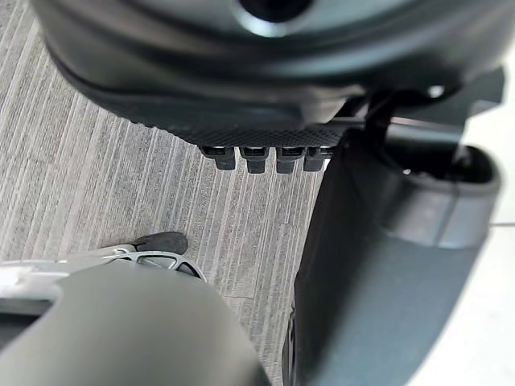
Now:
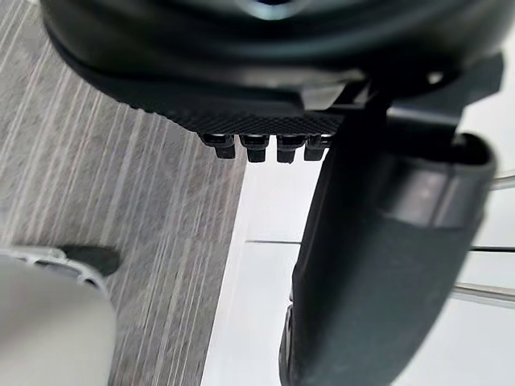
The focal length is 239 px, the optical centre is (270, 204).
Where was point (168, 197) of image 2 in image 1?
[266, 190]
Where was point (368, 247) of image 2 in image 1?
on the gripper
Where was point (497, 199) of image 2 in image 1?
out of view
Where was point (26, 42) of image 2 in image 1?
hidden
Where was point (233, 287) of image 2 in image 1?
hidden
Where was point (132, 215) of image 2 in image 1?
[241, 205]
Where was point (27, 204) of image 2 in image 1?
[168, 197]
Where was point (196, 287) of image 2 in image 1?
[289, 267]
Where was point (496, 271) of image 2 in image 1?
out of view
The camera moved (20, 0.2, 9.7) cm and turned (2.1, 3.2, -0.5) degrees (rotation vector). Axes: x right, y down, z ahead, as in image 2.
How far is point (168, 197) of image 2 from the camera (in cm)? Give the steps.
In image 1: (266, 190)
Lens distortion: small
With the camera's turn undone = (266, 190) rotated by (-2.1, -3.2, 0.5) degrees = (253, 199)
Disparity in x = 253 - 168 = 85 px
Pixels from centre = 253 - 270 = -17 px
Depth = (focal length * move right - pixels from centre * move ahead) / disparity = (239 * 20 - (-17) * 9.7) / 85 = (4780 - (-164.9)) / 85 = 4944.9 / 85 = 58.2 cm
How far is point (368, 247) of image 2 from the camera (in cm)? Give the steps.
In image 1: it moves with the camera, so can't triangulate
Depth by eye ~ 4.4 cm
